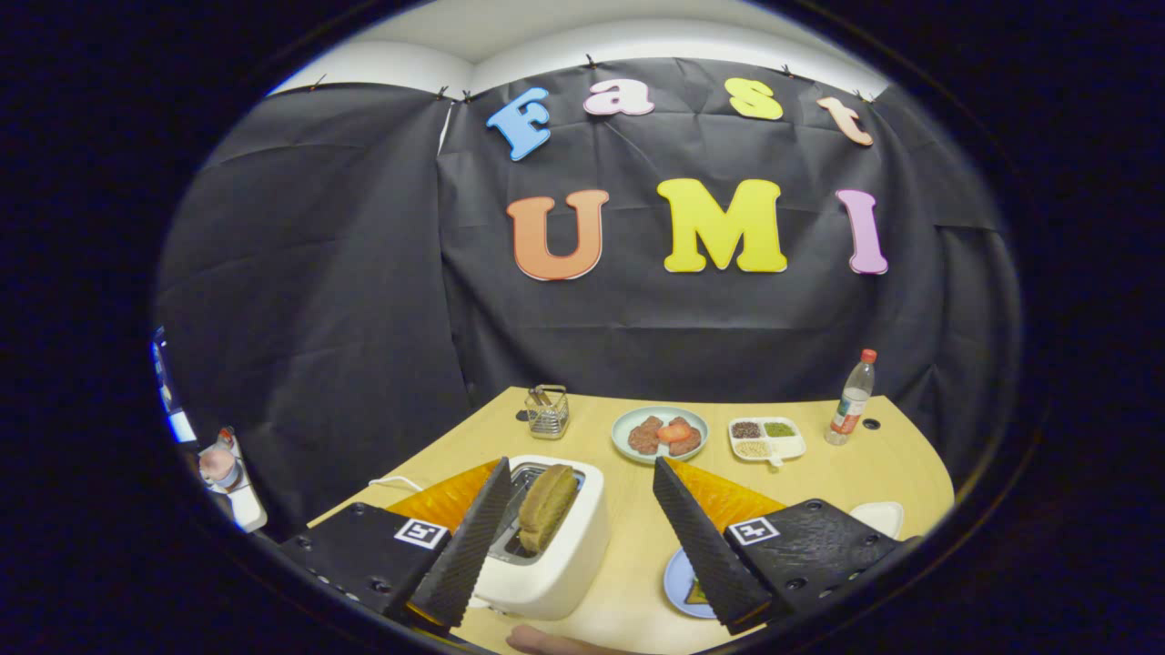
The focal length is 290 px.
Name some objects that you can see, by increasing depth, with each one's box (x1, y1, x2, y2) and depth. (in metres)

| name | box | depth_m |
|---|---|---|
| bread slice | [519, 465, 577, 554] | 0.187 |
| white divided dish | [728, 417, 806, 467] | 0.444 |
| brown meat patty | [628, 416, 663, 455] | 0.550 |
| metal wire basket | [525, 385, 569, 439] | 0.563 |
| blue plate | [612, 406, 709, 464] | 0.601 |
| yellow letter | [657, 178, 787, 272] | 0.667 |
| blue letter | [486, 87, 551, 161] | 0.742 |
| orange letter | [507, 190, 609, 281] | 0.841 |

